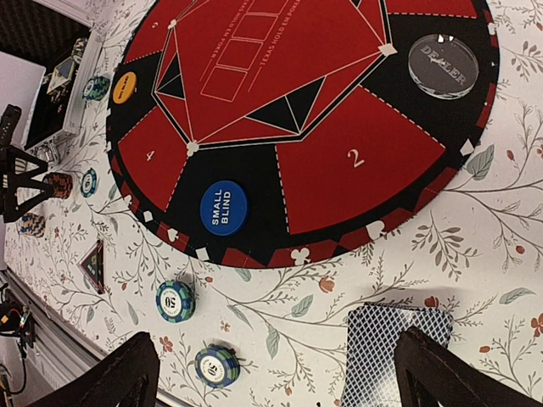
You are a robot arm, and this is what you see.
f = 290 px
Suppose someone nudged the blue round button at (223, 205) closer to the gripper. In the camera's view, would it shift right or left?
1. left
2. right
2
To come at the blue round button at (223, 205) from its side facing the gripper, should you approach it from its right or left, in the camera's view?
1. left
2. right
2
